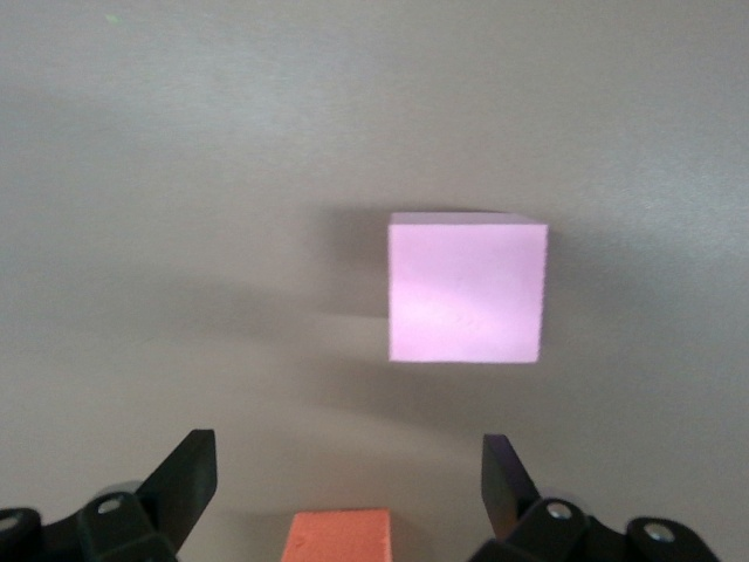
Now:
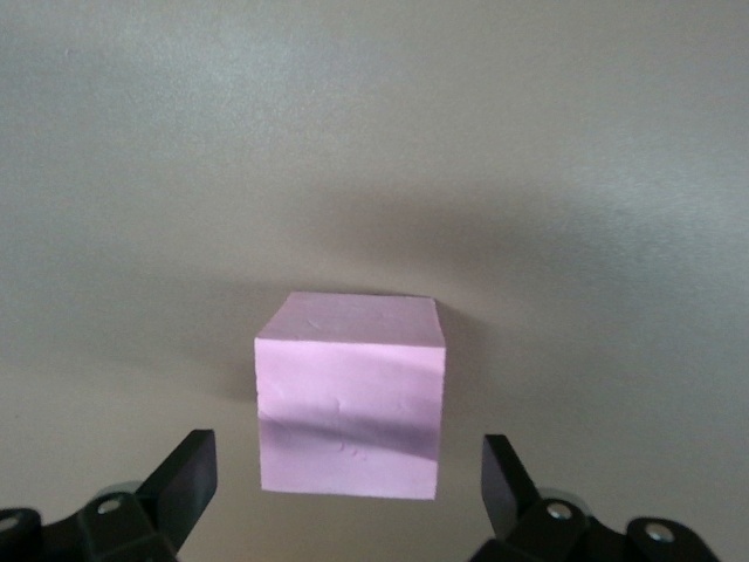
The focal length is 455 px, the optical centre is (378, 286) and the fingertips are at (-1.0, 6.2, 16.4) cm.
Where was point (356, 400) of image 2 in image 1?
[473, 276]
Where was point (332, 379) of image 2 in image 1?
[453, 257]
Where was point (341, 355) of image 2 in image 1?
[461, 235]
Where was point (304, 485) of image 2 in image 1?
[427, 354]
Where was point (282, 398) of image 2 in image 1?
[411, 276]
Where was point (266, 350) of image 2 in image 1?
[400, 234]
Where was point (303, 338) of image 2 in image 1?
[431, 223]
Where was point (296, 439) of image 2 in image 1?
[421, 314]
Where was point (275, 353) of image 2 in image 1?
[407, 236]
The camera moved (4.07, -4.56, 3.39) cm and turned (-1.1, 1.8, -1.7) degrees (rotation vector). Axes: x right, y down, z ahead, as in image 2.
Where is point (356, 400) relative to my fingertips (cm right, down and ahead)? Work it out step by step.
In image 1: (473, 276)
Lens distortion: small
Corrected for the turn = (473, 276) rotated by (1.1, -1.8, 1.7) degrees = (459, 270)
Disparity in y = 270 - 400 = -130 px
Pixels from centre = 270 - 286 = -16 px
Depth = (focal length * move down - pixels from centre * move ahead) / disparity = (455 * (-4.56) - (-16) * 3.39) / (-130) = (-2074.8 - (-54.24)) / (-130) = -2020.56 / (-130) = 15.5 cm
Right of the camera = (x - centre x) * depth / focal length = (356 - 378) * 15.5 / 455 = -0.7 cm
Down from the camera = (y - centre y) * depth / focal length = (400 - 286) * 15.5 / 455 = 3.9 cm
From the fingertips = (right, down, depth) - fingertips = (-0.7, 3.9, 15.5) - (-1.0, 6.2, 16.4) = (0.3, -2.3, -0.9) cm
Would the fingertips close on that exact spot? no
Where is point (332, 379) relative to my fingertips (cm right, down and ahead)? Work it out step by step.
In image 1: (453, 257)
Lens distortion: small
Corrected for the turn = (453, 257) rotated by (1.1, -1.8, 1.7) degrees = (439, 250)
Disparity in y = 250 - 379 = -129 px
Pixels from centre = 250 - 286 = -36 px
Depth = (focal length * move down - pixels from centre * move ahead) / disparity = (455 * (-4.56) - (-36) * 3.39) / (-129) = (-2074.8 - (-122.04)) / (-129) = -1952.76 / (-129) = 15.1 cm
Right of the camera = (x - centre x) * depth / focal length = (332 - 378) * 15.1 / 455 = -1.5 cm
Down from the camera = (y - centre y) * depth / focal length = (379 - 286) * 15.1 / 455 = 3.1 cm
From the fingertips = (right, down, depth) - fingertips = (-1.5, 3.1, 15.1) - (-1.0, 6.2, 16.4) = (-0.5, -3.1, -1.3) cm
Would the fingertips close on that exact spot? no
